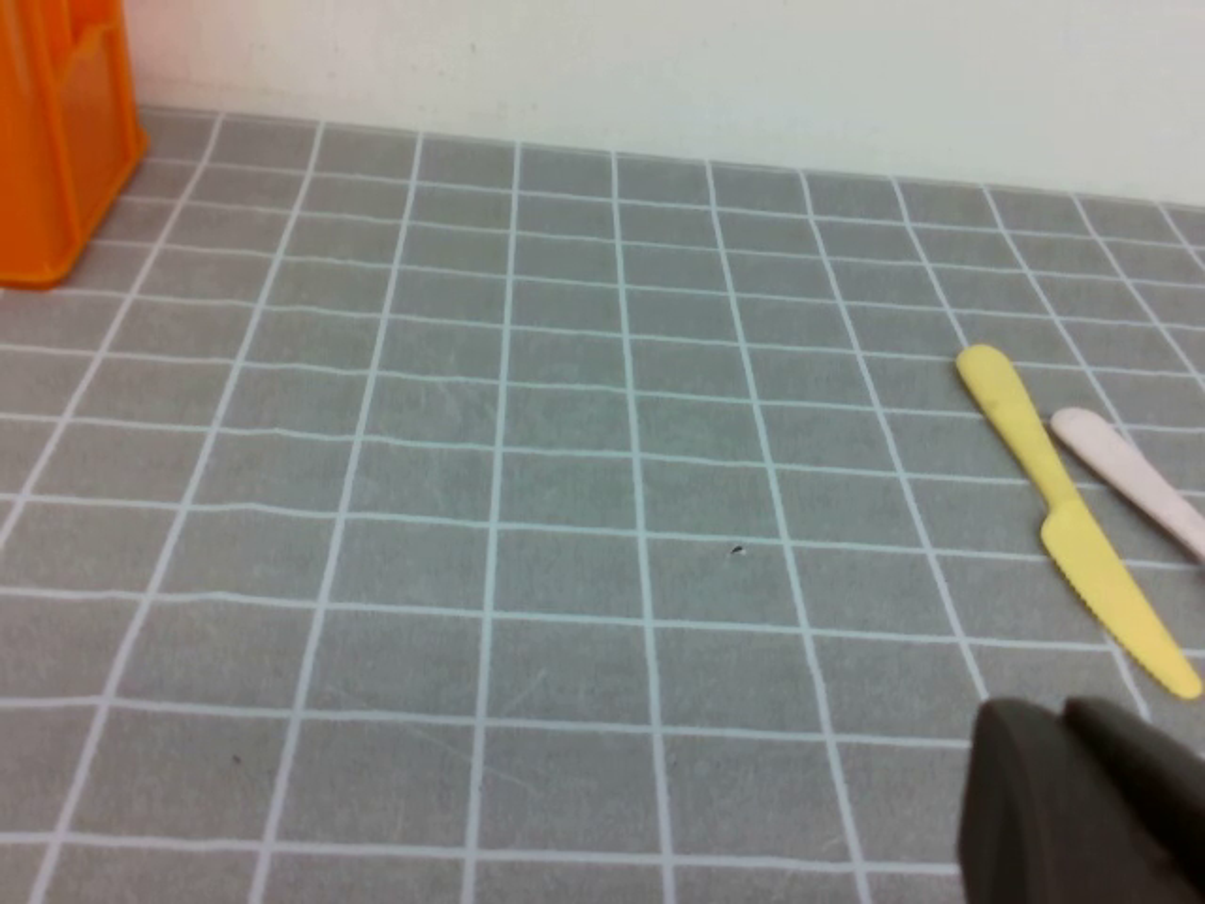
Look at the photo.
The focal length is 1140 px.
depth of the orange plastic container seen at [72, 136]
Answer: That's 42.8 centimetres.
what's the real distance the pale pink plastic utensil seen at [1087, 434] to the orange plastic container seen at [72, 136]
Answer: That's roughly 39.5 centimetres.
